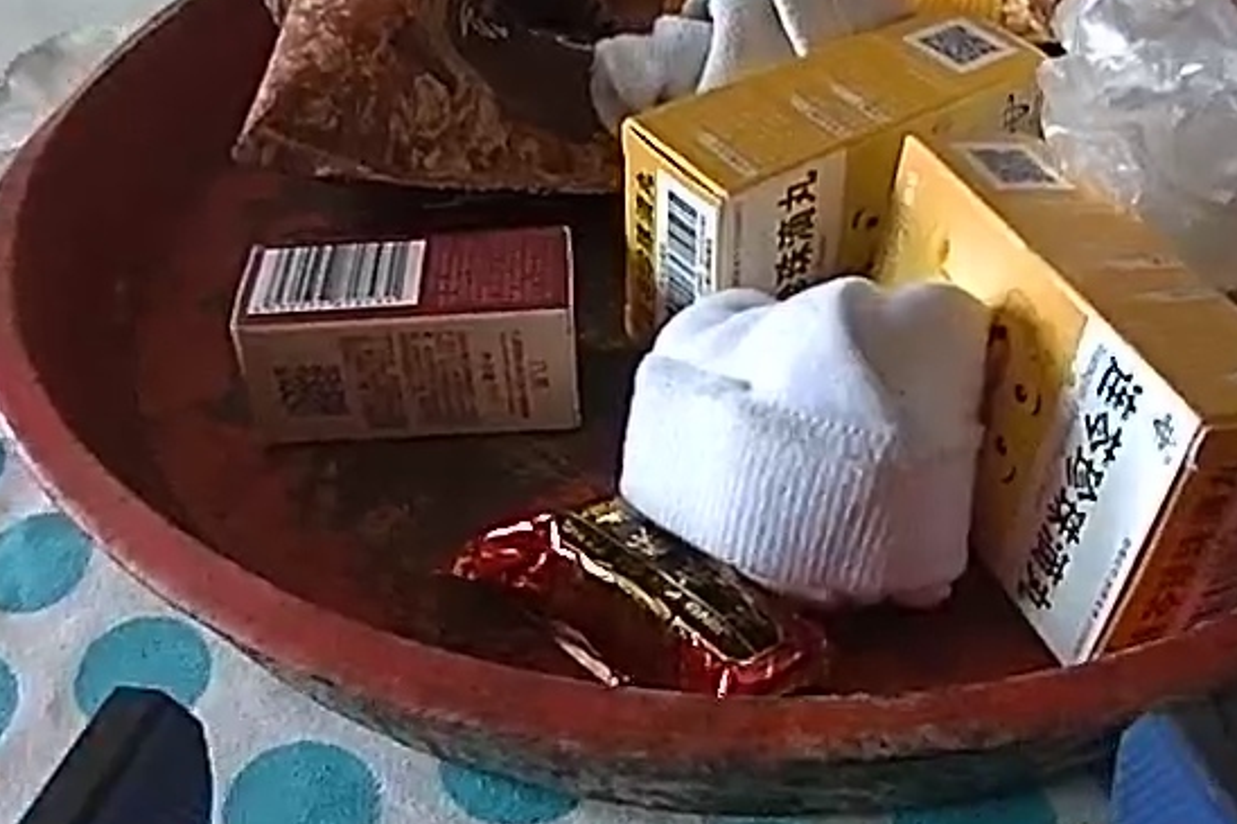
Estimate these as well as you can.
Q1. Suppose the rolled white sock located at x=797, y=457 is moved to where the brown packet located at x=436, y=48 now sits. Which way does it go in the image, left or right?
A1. left

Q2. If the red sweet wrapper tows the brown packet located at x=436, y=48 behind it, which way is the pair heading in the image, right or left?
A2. right

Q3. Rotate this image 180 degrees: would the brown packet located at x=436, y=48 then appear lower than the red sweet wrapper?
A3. yes

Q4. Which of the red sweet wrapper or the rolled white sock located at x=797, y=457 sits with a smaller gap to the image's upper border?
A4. the rolled white sock

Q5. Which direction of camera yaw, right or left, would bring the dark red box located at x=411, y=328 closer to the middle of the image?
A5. left

